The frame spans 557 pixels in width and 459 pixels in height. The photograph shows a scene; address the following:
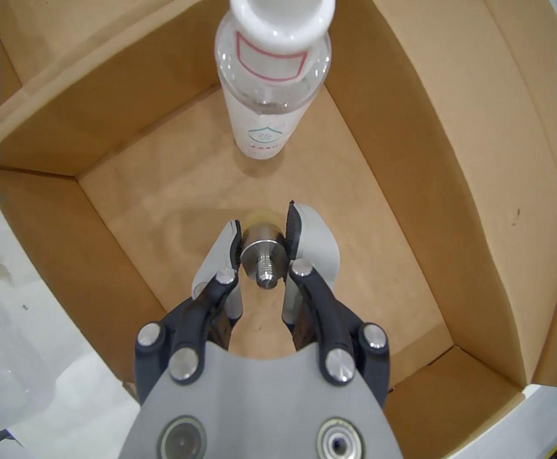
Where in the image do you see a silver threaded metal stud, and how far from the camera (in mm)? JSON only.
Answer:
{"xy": [265, 258], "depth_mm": 100}

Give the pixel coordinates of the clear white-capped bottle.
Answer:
(272, 86)

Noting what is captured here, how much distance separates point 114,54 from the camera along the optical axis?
9.2 centimetres

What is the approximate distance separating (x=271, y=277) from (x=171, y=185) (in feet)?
0.378

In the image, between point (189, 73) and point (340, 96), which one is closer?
point (189, 73)

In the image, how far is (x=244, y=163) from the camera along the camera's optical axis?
0.539 ft

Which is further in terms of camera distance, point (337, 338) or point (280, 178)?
point (280, 178)

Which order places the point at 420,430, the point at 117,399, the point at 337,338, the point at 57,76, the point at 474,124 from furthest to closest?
the point at 117,399 > the point at 420,430 > the point at 474,124 > the point at 57,76 > the point at 337,338

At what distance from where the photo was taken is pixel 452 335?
0.620 ft

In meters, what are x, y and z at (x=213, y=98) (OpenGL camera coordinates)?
(-0.044, 0.094, -0.158)

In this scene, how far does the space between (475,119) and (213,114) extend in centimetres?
17.7

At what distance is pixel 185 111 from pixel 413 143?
0.161 meters

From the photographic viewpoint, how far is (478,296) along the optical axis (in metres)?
0.139

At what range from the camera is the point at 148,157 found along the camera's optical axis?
15.9 cm

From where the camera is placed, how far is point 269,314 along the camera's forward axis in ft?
0.579

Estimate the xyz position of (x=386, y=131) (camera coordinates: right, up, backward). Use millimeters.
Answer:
(78, 60, -137)

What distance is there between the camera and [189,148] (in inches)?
6.32

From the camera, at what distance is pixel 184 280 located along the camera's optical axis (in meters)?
0.168

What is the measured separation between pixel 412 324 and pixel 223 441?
0.209 meters
